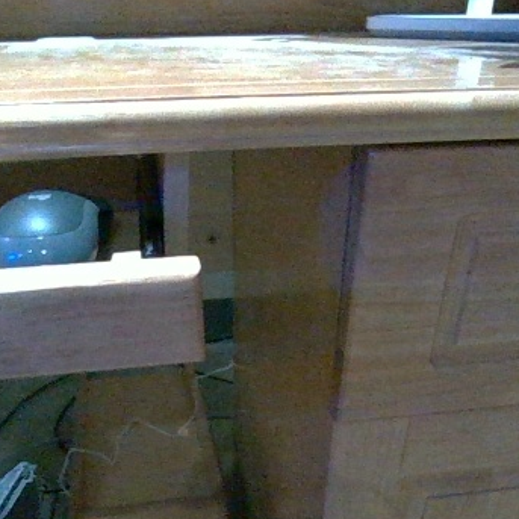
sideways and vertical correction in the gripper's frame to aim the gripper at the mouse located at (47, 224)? 9.7 cm to the left and 2.1 cm down.
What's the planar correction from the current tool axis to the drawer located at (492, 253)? 15.6 cm to the right and 6.7 cm down.
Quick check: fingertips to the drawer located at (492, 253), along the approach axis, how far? 28.6 cm.
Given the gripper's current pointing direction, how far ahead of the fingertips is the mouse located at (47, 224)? 20.3 cm.
